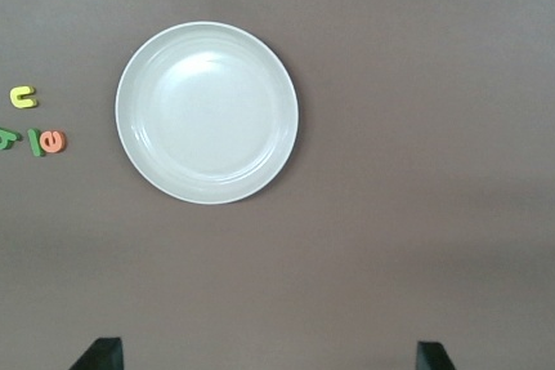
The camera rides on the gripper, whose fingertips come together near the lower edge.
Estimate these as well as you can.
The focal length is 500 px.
How far apart sideways are the gripper tips and the plate seen at (205, 101), and in what direction?
(a) right by 10.0 cm
(b) left by 10.0 cm
-> b
Quick one: in the hand's frame, is the plate seen at (205, 101) up or down from the tool line, and how far?
(a) up by 9.1 cm
(b) down by 9.1 cm
-> a
Along the approach direction, how far is the plate seen at (205, 101) past the fingertips?
(a) 41.0 cm
(b) 22.9 cm
-> a
